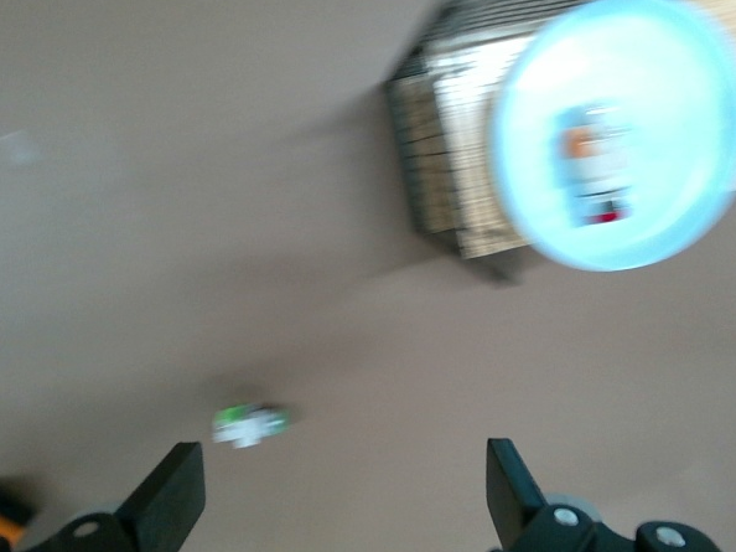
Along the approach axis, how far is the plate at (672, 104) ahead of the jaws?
194 millimeters
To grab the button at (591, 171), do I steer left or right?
Right
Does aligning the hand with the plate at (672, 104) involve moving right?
Yep
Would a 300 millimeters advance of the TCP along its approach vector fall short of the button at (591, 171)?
Nope
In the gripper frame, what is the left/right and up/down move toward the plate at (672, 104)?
222 millimeters right, 165 millimeters up
